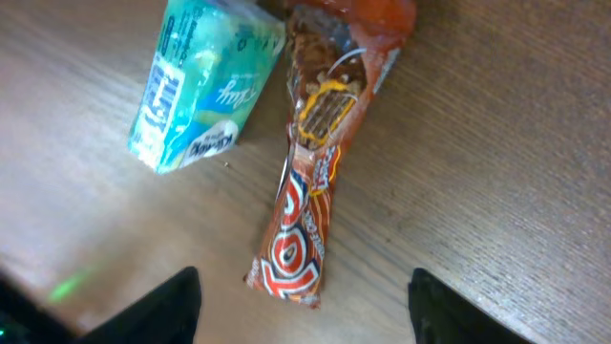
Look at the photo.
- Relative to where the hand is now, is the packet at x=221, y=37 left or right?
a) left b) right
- a
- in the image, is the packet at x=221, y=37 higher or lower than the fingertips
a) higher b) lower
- a
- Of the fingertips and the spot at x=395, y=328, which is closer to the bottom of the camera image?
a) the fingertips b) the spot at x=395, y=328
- b
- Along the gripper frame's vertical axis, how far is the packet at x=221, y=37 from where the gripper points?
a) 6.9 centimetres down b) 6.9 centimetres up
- b
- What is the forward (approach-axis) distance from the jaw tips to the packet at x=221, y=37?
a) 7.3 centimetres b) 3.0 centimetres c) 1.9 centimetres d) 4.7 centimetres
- d
